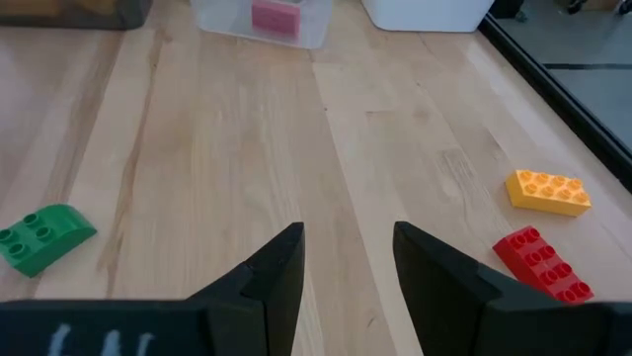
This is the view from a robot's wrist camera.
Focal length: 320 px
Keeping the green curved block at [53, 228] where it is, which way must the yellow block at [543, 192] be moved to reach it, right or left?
Left
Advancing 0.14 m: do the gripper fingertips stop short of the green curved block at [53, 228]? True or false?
False
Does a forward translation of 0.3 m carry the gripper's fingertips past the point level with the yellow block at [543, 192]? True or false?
True
